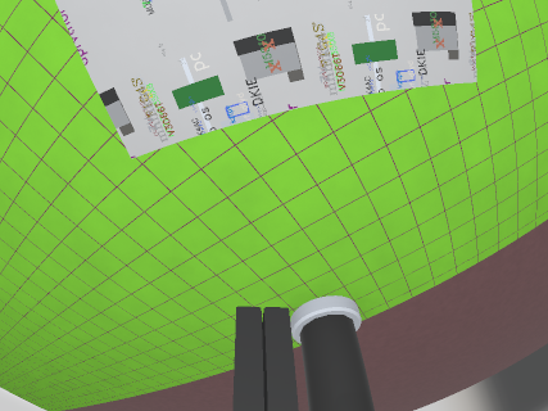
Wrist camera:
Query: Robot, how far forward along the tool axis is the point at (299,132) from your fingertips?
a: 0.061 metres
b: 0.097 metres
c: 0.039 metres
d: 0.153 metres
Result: d
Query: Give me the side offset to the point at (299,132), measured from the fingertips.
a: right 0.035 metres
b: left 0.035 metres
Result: a
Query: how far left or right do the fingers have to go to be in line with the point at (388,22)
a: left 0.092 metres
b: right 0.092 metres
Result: b
